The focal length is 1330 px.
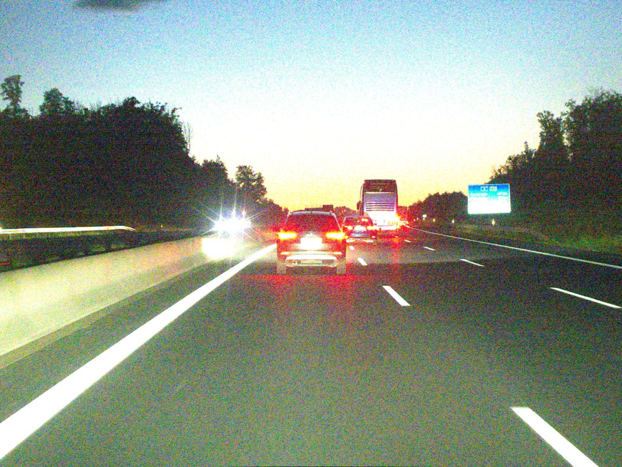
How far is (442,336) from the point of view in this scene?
55.7ft

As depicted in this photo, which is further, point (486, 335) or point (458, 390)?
point (486, 335)

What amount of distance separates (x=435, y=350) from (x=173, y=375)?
12.0 ft

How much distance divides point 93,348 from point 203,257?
22.2 meters

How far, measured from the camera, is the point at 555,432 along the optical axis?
953 cm

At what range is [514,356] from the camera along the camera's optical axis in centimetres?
1470

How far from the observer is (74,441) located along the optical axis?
357 inches

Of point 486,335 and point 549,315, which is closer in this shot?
point 486,335

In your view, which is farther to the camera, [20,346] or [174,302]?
[174,302]

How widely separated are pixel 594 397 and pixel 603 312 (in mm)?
10341

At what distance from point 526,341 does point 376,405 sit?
6.08m

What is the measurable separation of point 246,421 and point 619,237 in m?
54.2

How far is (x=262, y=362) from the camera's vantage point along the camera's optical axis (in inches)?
545

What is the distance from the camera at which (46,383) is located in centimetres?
1197

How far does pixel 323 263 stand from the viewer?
31454mm

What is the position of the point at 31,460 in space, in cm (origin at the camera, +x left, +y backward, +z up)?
(174, -833, -141)

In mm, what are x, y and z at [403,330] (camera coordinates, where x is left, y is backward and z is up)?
(-1231, -17765, -1284)

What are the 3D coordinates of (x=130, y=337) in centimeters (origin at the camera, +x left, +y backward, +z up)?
(225, -1660, -129)

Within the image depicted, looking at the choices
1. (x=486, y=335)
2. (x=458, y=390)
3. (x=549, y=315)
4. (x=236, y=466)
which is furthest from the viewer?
(x=549, y=315)

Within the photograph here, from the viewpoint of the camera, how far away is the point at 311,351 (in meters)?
15.0

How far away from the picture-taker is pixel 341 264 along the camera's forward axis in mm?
31641

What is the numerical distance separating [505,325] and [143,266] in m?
9.43

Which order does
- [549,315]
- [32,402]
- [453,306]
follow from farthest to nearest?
[453,306] > [549,315] > [32,402]
